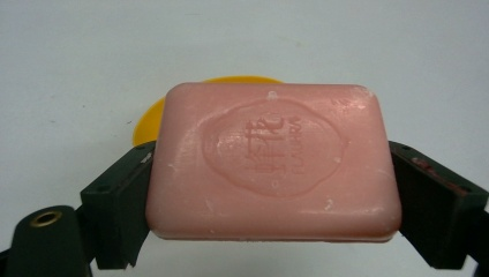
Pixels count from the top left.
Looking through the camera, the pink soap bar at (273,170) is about 6.9 centimetres away.
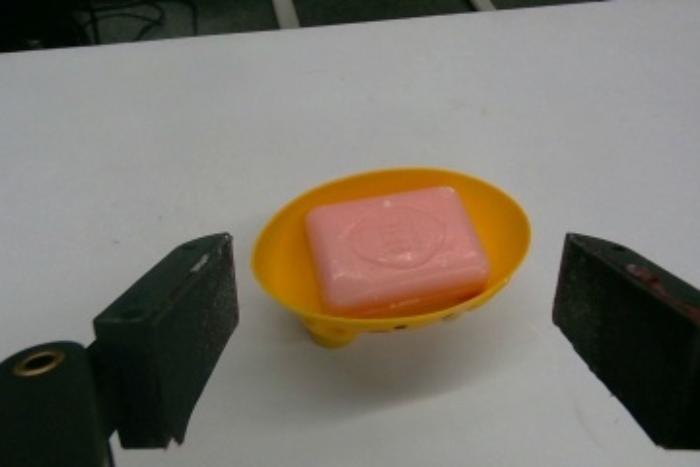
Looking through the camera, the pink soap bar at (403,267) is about 18.1 centimetres away.
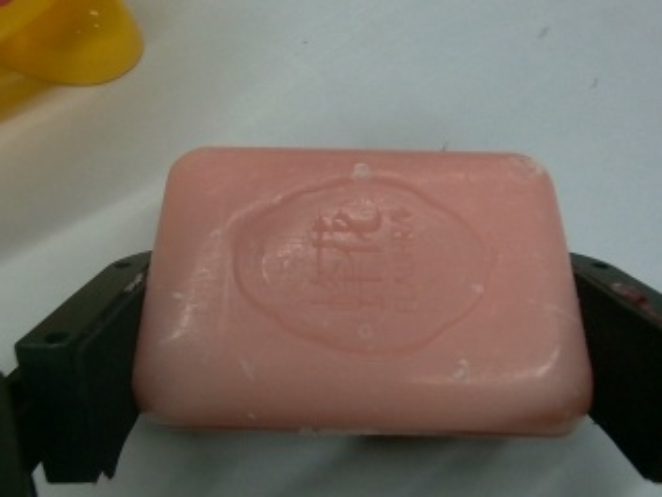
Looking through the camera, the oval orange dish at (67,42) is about 11.6 centimetres away.
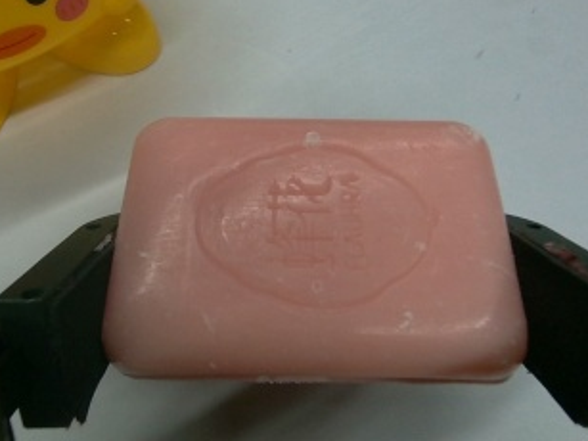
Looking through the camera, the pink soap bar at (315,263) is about 6.8 centimetres away.
